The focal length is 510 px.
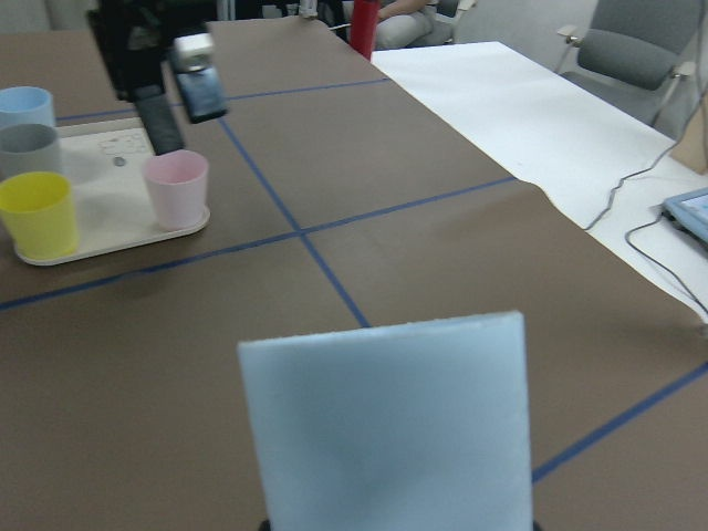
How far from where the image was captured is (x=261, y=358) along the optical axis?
0.112 meters

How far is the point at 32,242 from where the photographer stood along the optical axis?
1.839ft

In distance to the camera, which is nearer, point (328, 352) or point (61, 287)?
point (328, 352)

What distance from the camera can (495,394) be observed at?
11.0cm

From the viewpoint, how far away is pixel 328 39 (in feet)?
4.061

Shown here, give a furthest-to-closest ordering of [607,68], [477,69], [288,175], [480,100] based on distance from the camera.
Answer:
[607,68] → [477,69] → [480,100] → [288,175]

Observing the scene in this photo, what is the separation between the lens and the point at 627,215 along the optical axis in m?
1.011

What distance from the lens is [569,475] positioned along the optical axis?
476 mm

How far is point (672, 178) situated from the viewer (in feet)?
3.755

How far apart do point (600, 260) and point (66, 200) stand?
0.682 metres

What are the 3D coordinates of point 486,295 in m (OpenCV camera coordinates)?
(0.164, 0.040, 0.641)

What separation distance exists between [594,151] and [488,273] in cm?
70.5

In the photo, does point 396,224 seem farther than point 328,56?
No

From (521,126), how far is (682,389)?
0.826 meters

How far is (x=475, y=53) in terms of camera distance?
158.2cm

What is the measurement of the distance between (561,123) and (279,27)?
74.3 centimetres

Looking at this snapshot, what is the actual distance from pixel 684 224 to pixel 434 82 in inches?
28.05

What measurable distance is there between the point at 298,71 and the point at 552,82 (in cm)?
80.9

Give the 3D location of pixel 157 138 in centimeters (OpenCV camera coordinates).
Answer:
(-18.4, -11.7, 47.7)

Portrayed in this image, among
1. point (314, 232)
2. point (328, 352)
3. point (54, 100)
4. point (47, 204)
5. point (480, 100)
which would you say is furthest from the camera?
point (480, 100)

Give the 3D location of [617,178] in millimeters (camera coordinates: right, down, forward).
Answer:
(573, -186, 1115)

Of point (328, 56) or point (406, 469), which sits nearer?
point (406, 469)

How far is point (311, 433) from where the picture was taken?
11.1 cm
